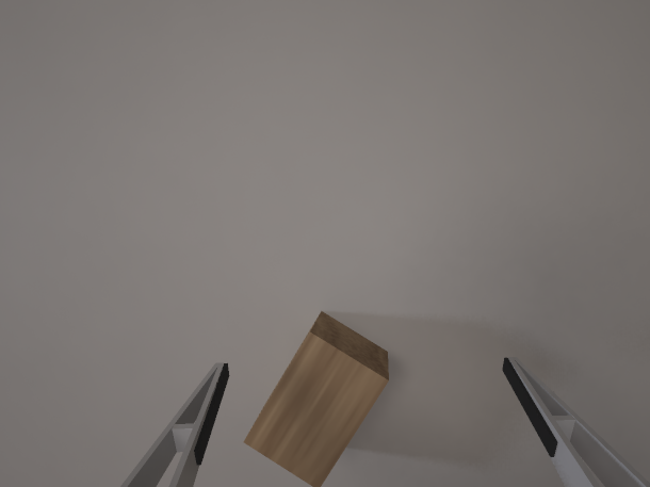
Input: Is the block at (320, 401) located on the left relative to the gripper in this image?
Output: yes
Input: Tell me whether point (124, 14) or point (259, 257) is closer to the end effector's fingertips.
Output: point (259, 257)
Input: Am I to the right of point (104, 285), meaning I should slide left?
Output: yes
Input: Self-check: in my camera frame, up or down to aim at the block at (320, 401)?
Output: down
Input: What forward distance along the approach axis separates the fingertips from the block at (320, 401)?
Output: about 22 mm
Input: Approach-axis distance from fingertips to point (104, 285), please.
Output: about 77 mm
